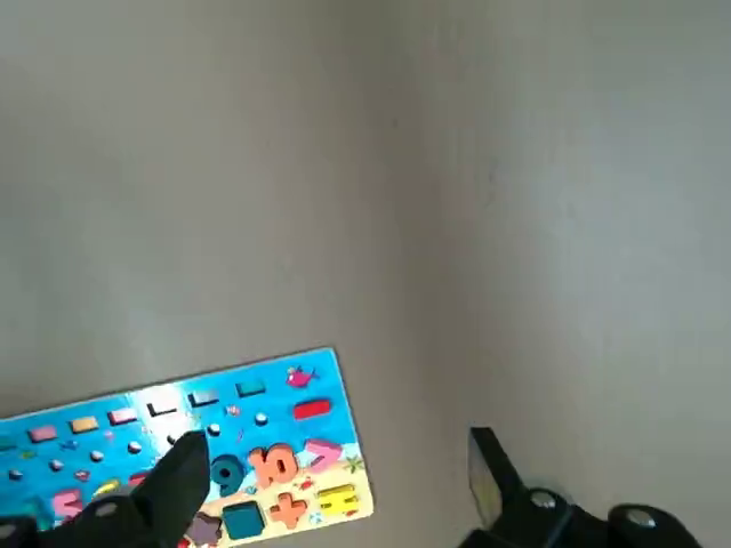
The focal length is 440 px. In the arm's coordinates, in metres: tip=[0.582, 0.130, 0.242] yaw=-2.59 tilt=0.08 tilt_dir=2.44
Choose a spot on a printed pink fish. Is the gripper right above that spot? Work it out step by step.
Printed pink fish: at (298, 379)
Spot straight below the gripper: (350, 286)
Error right in the picture ≈ -0.049 m
Error up in the picture ≈ -0.085 m
Picture right, in the arm's axes = (cos(yaw), sin(yaw)) = (cos(-2.59), sin(-2.59)) = (-0.852, -0.524)
Picture up, in the arm's axes = (-sin(yaw), cos(yaw)) = (0.524, -0.852)
Move = error right × picture right + error up × picture up = -0.049 × (-0.852, -0.524) + (-0.085) × (0.524, -0.852) = (-0.003, 0.098) m
New position = tip + move = (0.582, 0.130) + (-0.003, 0.098) = (0.579, 0.228) m
Distance to move = √((-0.003)² + 0.098²) = 0.098 m
Lined up (within 0.02 m)? 0.098 ≥ 0.02, so no
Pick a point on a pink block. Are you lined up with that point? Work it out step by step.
Pink block: at (328, 451)
Spot straight below the gripper: (350, 286)
Error right in the picture ≈ -0.024 m
Error up in the picture ≈ -0.158 m
Picture right, in the arm's axes = (cos(yaw), sin(yaw)) = (cos(-2.59), sin(-2.59)) = (-0.852, -0.524)
Picture up, in the arm's axes = (-sin(yaw), cos(yaw)) = (0.524, -0.852)
Move = error right × picture right + error up × picture up = -0.024 × (-0.852, -0.524) + (-0.158) × (0.524, -0.852) = (-0.062, 0.147) m
New position = tip + move = (0.582, 0.130) + (-0.062, 0.147) = (0.520, 0.277) m
Distance to move = √((-0.062)² + 0.147²) = 0.160 m
Lined up (within 0.02 m)? 0.160 ≥ 0.02, so no
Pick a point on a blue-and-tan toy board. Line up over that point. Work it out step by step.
Blue-and-tan toy board: at (288, 468)
Spot straight below the gripper: (350, 286)
Error right in the picture ≈ -0.062 m
Error up in the picture ≈ -0.172 m
Picture right, in the arm's axes = (cos(yaw), sin(yaw)) = (cos(-2.59), sin(-2.59)) = (-0.852, -0.524)
Picture up, in the arm's axes = (-sin(yaw), cos(yaw)) = (0.524, -0.852)
Move = error right × picture right + error up × picture up = -0.062 × (-0.852, -0.524) + (-0.172) × (0.524, -0.852) = (-0.037, 0.179) m
New position = tip + move = (0.582, 0.130) + (-0.037, 0.179) = (0.545, 0.309) m
Distance to move = √((-0.037)² + 0.179²) = 0.183 m
Lined up already (within 0.02 m)? 0.183 ≥ 0.02, so no
